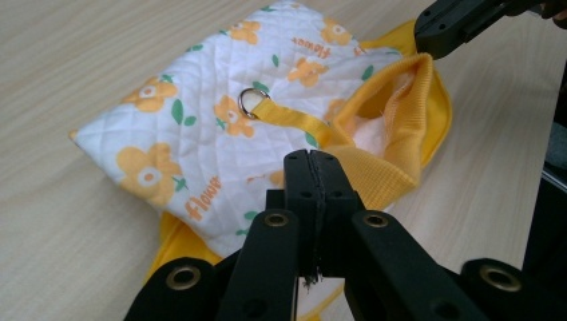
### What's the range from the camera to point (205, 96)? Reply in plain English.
I'd estimate 16.4 cm.

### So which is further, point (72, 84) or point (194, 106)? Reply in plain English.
Point (72, 84), by depth.

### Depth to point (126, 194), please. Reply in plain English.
Maybe 16.1 cm.

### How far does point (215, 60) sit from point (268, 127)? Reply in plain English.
About 5.3 cm, straight-line.

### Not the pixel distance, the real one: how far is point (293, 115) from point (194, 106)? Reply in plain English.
Roughly 6.1 cm in a straight line.

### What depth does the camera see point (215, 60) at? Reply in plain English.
18.0 cm from the camera.

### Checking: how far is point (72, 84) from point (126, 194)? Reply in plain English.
My estimate is 8.9 cm.

